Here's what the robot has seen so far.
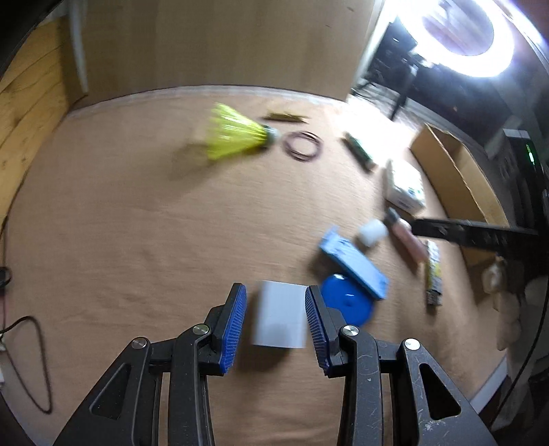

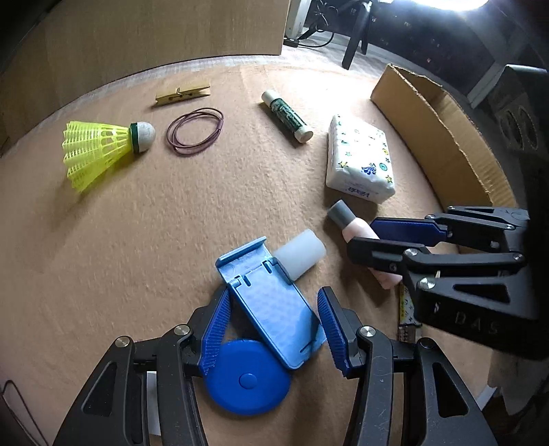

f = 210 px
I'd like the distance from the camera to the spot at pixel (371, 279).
14 centimeters
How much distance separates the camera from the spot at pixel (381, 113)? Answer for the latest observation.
22 centimeters
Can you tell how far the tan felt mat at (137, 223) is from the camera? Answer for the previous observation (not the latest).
17 centimeters
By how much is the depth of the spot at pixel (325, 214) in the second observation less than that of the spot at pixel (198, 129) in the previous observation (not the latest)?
8 centimeters
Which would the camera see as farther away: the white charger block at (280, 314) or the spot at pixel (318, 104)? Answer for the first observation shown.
The spot at pixel (318, 104)
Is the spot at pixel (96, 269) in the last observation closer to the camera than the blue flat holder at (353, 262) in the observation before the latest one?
Yes
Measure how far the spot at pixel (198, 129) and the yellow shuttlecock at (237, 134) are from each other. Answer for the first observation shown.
9 centimeters
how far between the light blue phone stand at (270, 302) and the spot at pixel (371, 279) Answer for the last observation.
8 centimeters
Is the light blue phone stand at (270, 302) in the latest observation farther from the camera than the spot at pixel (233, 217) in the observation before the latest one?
No
